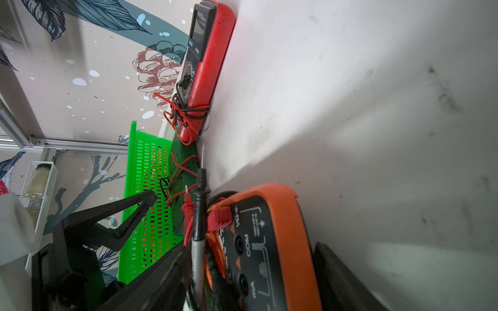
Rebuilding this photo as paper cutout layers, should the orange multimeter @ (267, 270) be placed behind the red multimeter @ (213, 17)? no
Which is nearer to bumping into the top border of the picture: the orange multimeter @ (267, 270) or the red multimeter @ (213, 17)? the red multimeter
